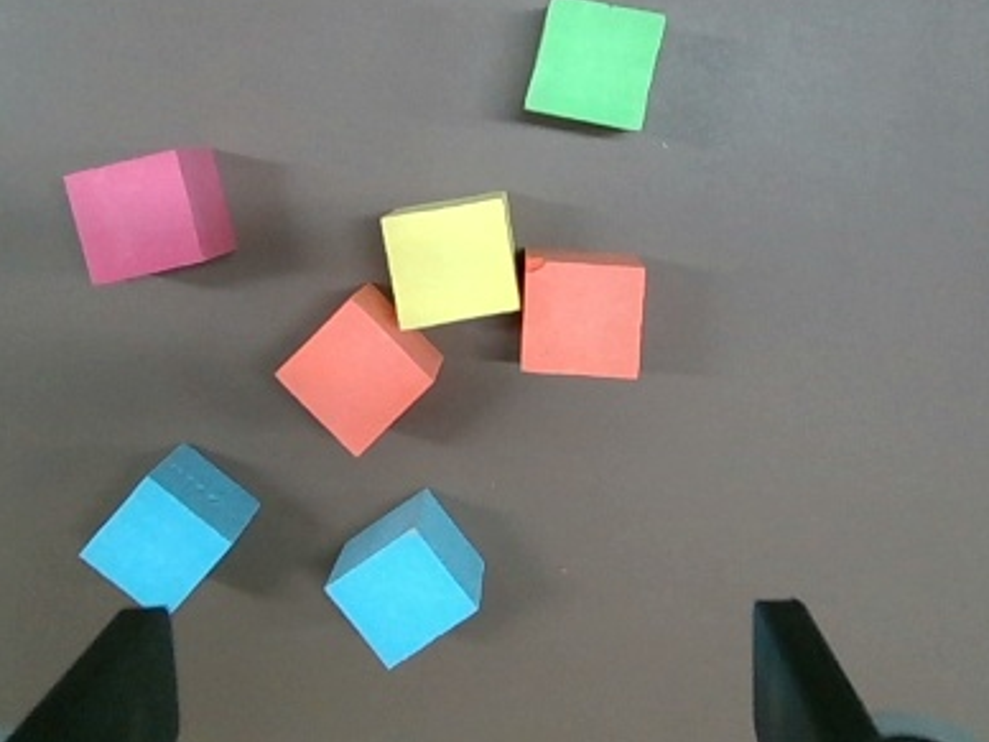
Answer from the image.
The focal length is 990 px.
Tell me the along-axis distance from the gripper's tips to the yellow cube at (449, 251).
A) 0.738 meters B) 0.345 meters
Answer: B) 0.345 meters
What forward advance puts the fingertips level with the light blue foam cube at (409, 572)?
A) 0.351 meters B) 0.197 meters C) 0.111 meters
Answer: A) 0.351 meters
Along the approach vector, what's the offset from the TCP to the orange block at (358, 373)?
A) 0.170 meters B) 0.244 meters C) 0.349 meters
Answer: C) 0.349 meters
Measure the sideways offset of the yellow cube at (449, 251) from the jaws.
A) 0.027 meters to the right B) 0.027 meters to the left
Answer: B) 0.027 meters to the left
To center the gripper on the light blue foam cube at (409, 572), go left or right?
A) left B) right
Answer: A) left
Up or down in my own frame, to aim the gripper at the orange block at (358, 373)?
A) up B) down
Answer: B) down
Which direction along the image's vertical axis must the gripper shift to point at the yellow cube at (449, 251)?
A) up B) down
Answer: A) up
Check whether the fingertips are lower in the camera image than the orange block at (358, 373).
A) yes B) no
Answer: A) yes
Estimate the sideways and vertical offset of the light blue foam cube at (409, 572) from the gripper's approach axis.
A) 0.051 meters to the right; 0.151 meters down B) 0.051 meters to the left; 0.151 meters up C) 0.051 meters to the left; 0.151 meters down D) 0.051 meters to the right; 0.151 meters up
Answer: C) 0.051 meters to the left; 0.151 meters down
